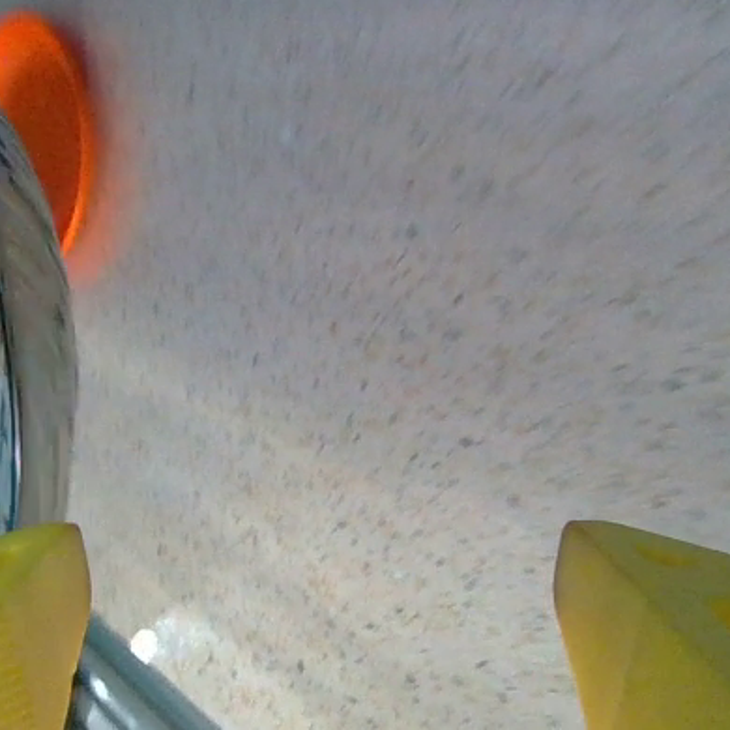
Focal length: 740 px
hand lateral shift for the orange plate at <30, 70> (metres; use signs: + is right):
-0.161
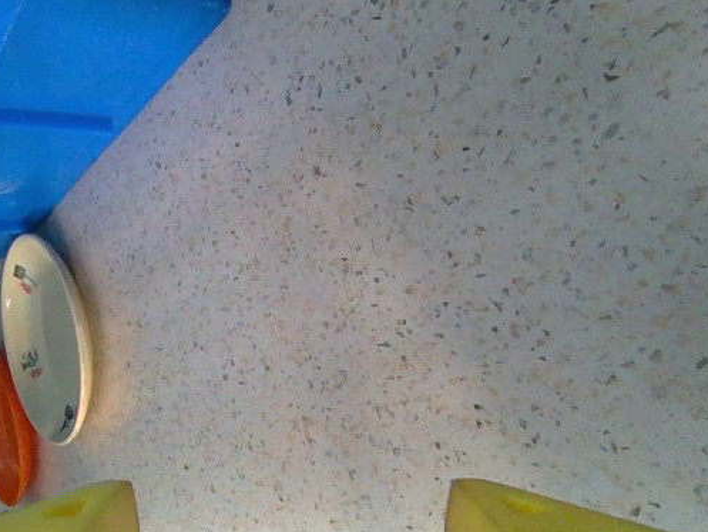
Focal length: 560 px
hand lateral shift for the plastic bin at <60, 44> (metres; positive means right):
-0.086
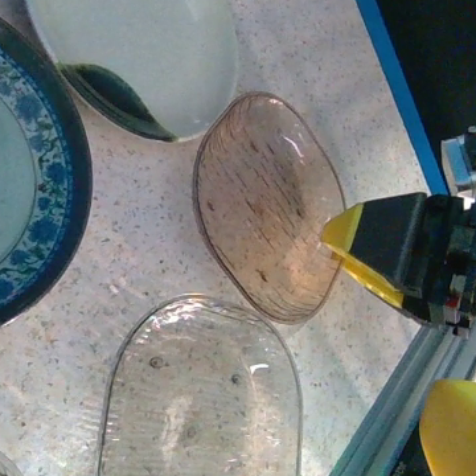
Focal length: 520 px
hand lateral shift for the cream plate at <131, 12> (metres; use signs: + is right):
-0.030
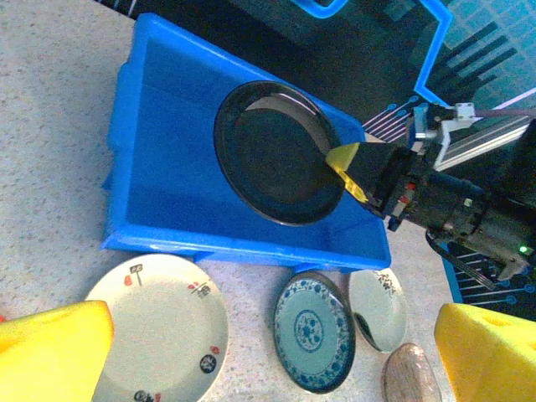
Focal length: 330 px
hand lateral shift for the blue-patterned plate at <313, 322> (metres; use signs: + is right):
0.057
